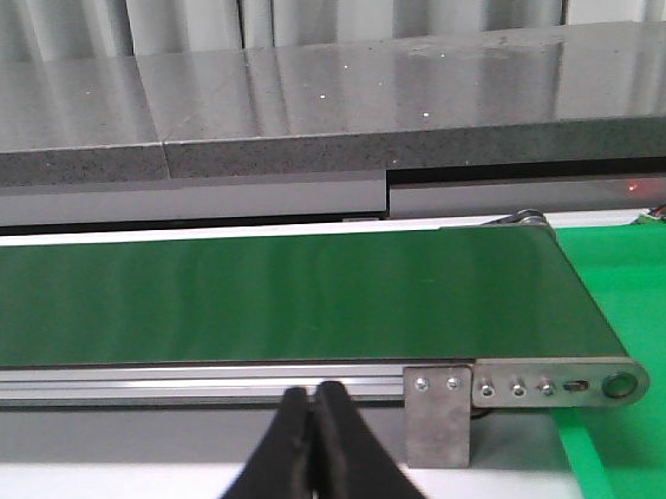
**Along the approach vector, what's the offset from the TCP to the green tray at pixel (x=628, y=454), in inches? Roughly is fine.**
7 inches.

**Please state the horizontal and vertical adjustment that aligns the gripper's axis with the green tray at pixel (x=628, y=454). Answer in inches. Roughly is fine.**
Right: 7 inches, down: 5 inches.

